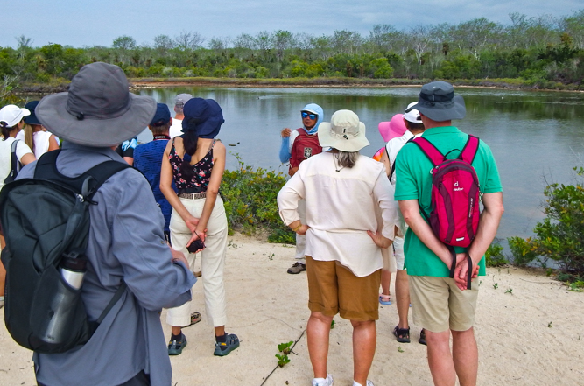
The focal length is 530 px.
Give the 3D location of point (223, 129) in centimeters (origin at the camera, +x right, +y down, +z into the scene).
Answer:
(-267, -249, 2049)

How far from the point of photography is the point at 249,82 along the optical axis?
5731 cm

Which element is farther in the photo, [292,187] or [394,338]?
[394,338]

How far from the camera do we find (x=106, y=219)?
170cm

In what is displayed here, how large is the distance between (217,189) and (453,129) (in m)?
1.57

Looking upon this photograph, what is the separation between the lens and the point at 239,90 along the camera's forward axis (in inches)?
1827

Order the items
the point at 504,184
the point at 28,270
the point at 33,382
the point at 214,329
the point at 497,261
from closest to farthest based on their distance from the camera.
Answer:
the point at 28,270
the point at 33,382
the point at 214,329
the point at 497,261
the point at 504,184

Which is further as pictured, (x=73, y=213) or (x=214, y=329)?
(x=214, y=329)

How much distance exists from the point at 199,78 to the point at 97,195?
60.2 metres

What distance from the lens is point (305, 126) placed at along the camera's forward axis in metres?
5.33

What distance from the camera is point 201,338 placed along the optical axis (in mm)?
4194

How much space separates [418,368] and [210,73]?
64287mm

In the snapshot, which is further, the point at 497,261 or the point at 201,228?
the point at 497,261

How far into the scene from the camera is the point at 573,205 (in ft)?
22.3

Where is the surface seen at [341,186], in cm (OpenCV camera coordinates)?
(28, -4, 304)

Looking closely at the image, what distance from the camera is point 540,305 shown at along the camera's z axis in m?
5.19

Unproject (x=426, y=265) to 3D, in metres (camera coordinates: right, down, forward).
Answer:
(0.70, 0.38, 2.84)

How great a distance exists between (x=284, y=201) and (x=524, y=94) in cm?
4056

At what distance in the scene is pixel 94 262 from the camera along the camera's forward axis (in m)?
1.73

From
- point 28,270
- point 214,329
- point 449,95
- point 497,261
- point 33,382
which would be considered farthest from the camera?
point 497,261

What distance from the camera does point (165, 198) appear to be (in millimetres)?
3982

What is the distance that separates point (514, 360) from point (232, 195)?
5152 millimetres

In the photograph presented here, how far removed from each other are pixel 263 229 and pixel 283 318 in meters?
3.63
